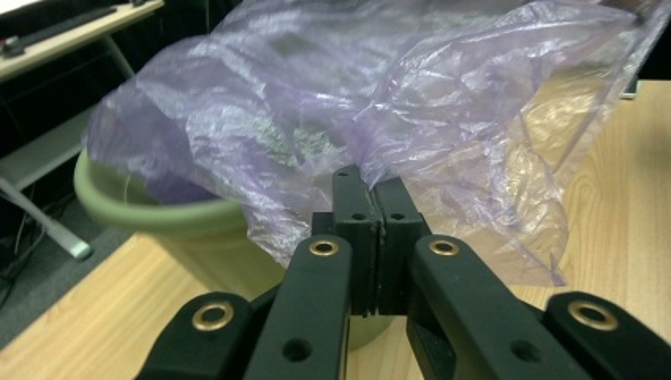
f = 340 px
Nearer to camera: the bag seen at (x=396, y=102), or the surface at (x=299, y=230)? Answer in JSON. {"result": "surface at (x=299, y=230)"}
In terms of distance to the camera, which is greater: the bucket seen at (x=159, y=217) or the surface at (x=489, y=157)? Answer in JSON. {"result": "bucket seen at (x=159, y=217)"}
please estimate depth for the surface at (x=280, y=136)
Give it in centimeters. Answer in JSON. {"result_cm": 12.0}
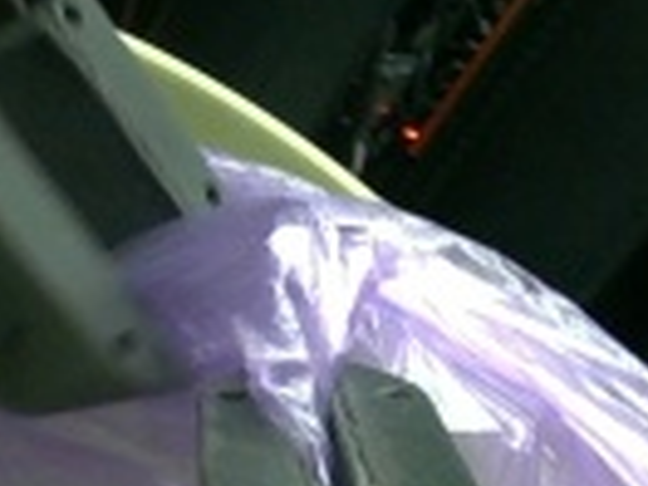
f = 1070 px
In terms of distance to the camera, which is greater: the surface at (x=640, y=277) or the surface at (x=46, y=46)? Answer in JSON. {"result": "surface at (x=640, y=277)"}
please estimate depth for the surface at (x=473, y=36)
Give it in centimeters. Answer in JSON. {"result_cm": 207.9}
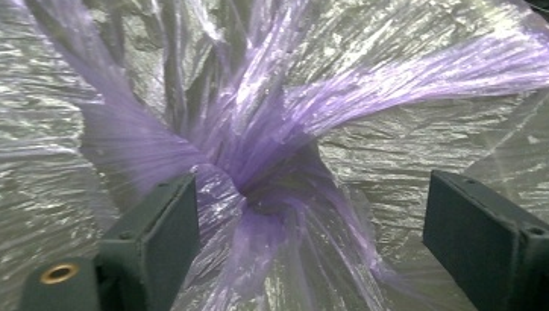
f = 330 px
In terms of distance to the camera, which is greater: the surface at (x=519, y=298) or the surface at (x=167, y=193)? Answer in JSON. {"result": "surface at (x=167, y=193)"}
please estimate depth for the surface at (x=492, y=213)
Give it in centimeters. Answer in JSON. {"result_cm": 7.1}
